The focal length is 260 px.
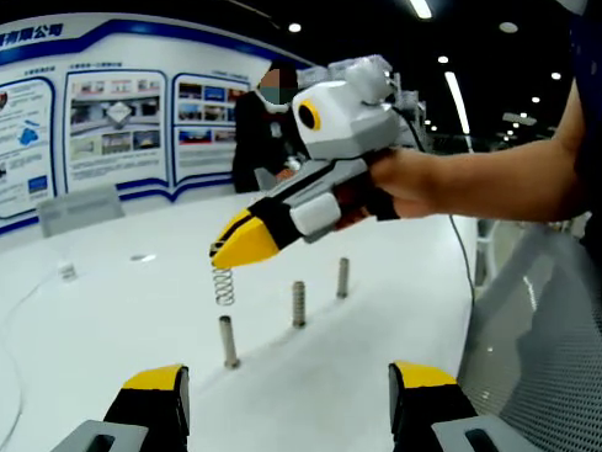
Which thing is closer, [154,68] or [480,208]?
[480,208]

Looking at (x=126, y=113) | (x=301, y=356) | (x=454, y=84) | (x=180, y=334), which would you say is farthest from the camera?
(x=454, y=84)

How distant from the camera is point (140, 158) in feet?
6.435

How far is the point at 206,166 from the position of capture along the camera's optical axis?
2.543 m

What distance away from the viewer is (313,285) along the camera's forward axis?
403mm

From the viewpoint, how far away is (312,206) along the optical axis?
0.173 m

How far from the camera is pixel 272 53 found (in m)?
2.827

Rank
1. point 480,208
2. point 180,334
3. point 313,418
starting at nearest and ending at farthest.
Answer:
point 313,418
point 480,208
point 180,334

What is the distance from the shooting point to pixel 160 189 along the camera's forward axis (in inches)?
86.59

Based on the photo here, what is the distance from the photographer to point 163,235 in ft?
2.153

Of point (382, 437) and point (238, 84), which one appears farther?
point (238, 84)

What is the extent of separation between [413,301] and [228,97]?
111.26 inches

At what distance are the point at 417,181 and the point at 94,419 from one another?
34.9 centimetres

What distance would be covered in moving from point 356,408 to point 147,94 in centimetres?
256.5

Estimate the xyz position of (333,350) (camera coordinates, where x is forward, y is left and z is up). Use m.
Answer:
(0.255, -0.036, -0.132)

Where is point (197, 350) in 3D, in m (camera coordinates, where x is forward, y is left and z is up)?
(0.242, 0.111, -0.134)

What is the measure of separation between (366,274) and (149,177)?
2.280 m

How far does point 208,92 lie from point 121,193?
1339mm

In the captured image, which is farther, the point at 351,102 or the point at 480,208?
the point at 480,208

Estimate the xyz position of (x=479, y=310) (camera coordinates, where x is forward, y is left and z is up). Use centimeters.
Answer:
(32.2, -28.3, -12.5)

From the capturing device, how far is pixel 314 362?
9.28 inches

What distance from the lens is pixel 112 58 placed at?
145.2 centimetres

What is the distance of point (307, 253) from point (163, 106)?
2.265 metres
